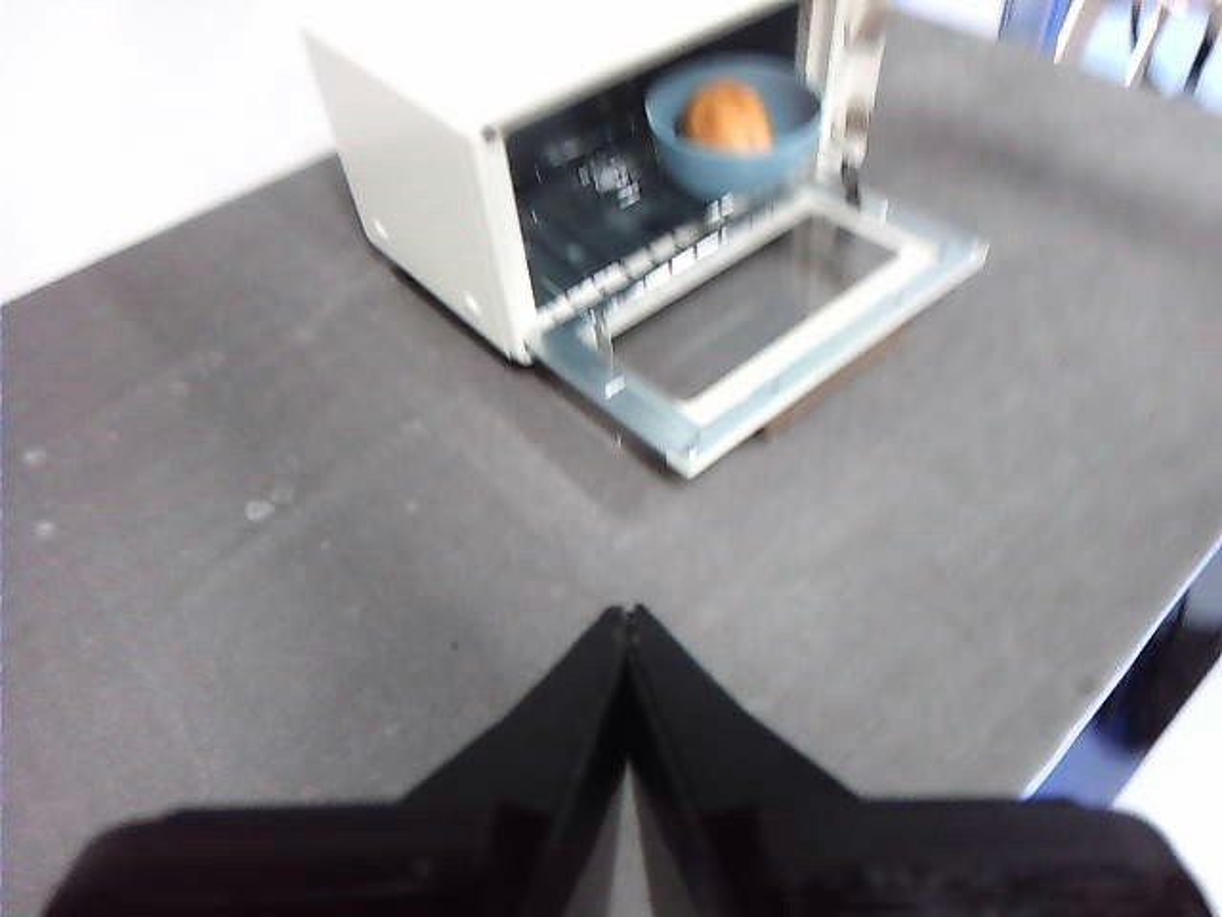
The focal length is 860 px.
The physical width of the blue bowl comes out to 12 centimeters.
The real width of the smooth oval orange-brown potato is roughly 6 centimeters.
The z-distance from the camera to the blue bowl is 62 centimeters.
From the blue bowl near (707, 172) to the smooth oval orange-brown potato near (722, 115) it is 4 centimeters.
